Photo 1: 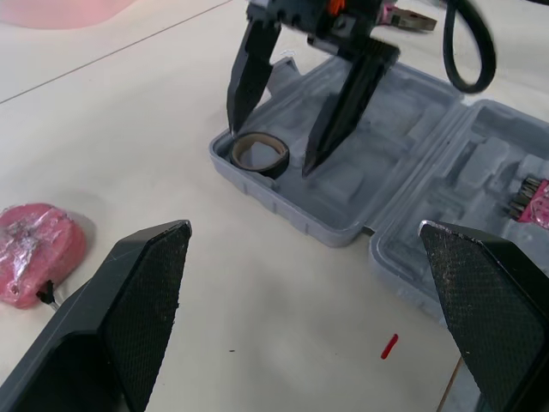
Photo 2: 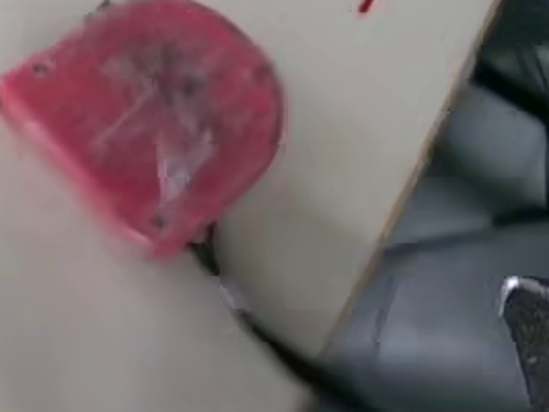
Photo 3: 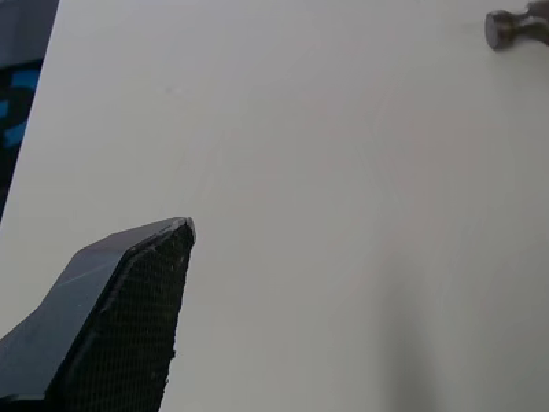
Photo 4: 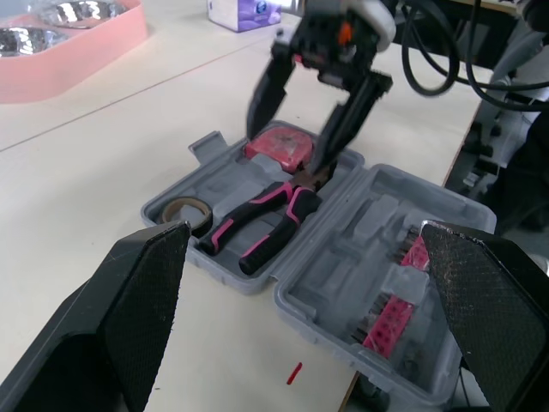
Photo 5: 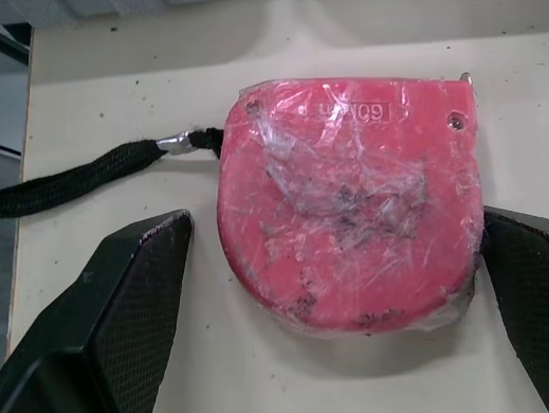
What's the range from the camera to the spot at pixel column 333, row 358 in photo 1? 6.8 inches
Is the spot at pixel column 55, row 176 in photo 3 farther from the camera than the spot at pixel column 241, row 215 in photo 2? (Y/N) Y
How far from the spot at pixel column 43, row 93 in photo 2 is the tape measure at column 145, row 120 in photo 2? 0.9 inches
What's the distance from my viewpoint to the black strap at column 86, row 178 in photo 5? 4.1 inches
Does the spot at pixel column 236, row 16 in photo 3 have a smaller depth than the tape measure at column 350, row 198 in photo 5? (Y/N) N
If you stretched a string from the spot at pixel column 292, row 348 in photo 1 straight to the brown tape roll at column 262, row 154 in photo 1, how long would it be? 5.2 inches
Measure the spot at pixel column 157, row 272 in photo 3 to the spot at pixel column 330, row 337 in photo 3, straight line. 5.5 inches
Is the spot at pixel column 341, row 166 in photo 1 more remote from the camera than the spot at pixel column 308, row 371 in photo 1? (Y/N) Y
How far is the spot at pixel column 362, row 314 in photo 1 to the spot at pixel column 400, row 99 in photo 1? 8.0 inches
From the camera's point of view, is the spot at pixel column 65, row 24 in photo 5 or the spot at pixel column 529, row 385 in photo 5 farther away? The spot at pixel column 65, row 24 in photo 5
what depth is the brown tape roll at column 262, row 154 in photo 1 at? 9.7 inches
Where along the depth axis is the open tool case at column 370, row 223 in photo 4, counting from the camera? 11.6 inches
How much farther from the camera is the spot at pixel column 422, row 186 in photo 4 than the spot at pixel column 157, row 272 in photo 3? 9.5 inches
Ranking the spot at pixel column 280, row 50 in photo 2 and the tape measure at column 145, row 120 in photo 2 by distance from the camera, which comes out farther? The spot at pixel column 280, row 50 in photo 2
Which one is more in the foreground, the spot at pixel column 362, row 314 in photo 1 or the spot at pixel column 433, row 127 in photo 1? The spot at pixel column 362, row 314 in photo 1
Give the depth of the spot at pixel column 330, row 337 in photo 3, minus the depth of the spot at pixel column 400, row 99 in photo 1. -3.4 inches
